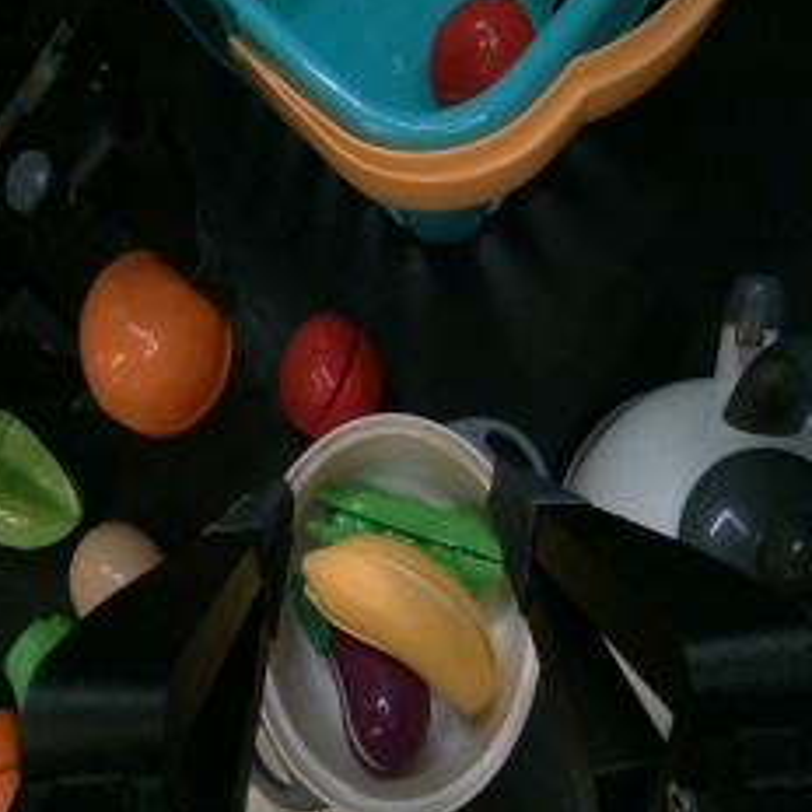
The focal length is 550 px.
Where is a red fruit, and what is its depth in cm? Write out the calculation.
Pixel: (330, 372)
Edge pixels: (280, 393), (372, 350)
Apparent span = √((372 - 280)² + (393 - 350)²) = 102 px
True span ≈ 4.7 cm
Depth = focal length · true span / apparent span = 550 · 4.7 / 102 = 25.3 cm
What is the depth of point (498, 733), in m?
0.21
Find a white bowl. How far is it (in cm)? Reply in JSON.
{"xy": [404, 453], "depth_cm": 24.4}
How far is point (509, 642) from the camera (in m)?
0.23
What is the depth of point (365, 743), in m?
0.23
